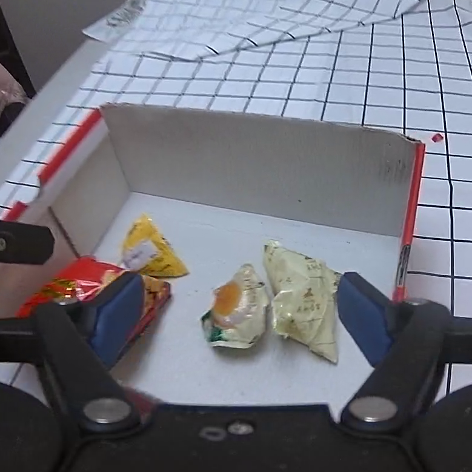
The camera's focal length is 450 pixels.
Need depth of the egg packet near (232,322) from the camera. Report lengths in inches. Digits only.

11.9

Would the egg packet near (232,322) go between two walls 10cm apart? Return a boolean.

True

